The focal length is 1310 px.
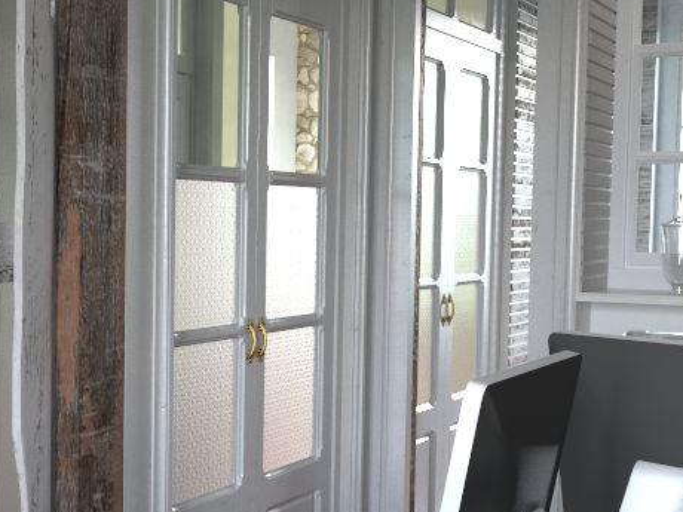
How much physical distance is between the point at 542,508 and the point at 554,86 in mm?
2242

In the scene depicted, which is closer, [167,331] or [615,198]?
[167,331]

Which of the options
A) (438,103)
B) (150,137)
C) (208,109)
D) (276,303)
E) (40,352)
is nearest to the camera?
(40,352)

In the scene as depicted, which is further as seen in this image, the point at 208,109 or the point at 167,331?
the point at 208,109

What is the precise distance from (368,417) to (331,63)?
3.67 ft

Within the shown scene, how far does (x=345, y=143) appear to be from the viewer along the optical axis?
404 centimetres

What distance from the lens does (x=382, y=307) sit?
13.6 feet

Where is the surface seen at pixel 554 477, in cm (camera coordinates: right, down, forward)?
(31, 32, 195)

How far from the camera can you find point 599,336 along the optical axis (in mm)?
2326

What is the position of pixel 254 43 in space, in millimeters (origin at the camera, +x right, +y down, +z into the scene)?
(-232, -562, 3503)

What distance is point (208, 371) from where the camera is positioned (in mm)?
3353

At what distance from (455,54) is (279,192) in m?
1.50

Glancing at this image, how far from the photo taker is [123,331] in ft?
9.43

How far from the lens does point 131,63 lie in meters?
2.87

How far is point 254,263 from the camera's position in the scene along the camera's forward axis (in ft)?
11.6

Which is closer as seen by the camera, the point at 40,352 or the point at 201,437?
the point at 40,352

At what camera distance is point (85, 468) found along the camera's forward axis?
275 cm

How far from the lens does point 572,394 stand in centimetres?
197

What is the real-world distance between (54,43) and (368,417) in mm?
1896

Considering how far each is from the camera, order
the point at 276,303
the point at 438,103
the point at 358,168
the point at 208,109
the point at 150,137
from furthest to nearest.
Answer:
1. the point at 438,103
2. the point at 358,168
3. the point at 276,303
4. the point at 208,109
5. the point at 150,137

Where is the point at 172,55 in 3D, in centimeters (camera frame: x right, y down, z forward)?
(-38, -46, 299)

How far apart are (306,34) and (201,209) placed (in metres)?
0.79

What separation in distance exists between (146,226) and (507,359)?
2.88m
